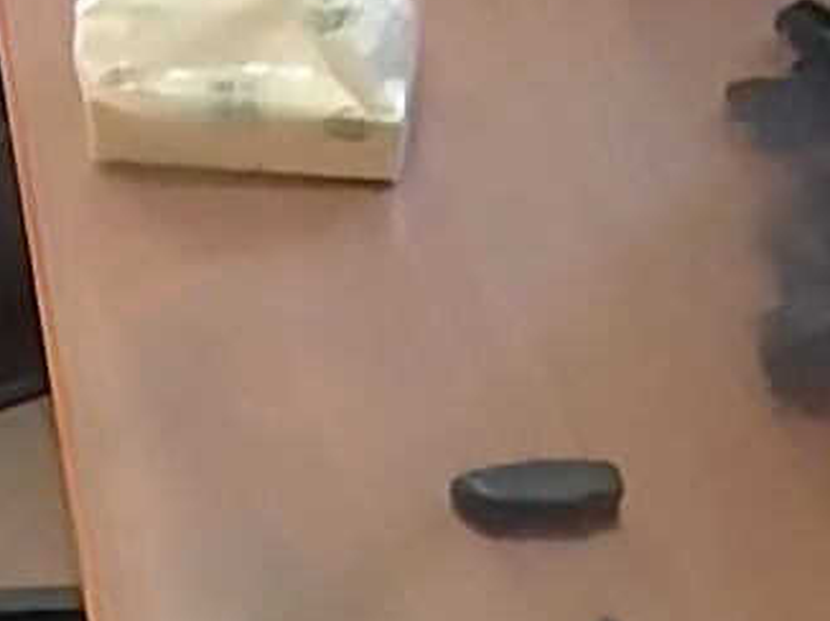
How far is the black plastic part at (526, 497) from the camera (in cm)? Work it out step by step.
Edges: (449, 498), (624, 493)
Real size ~ 6.0 cm
Size in pixels = sqrt((624 - 449)**2 + (498 - 493)**2) = 175 px
Focal length ~ 1430 px
Depth = focal length * real size / size in pixels = 1430 * 6.0 / 175 = 49.0 cm
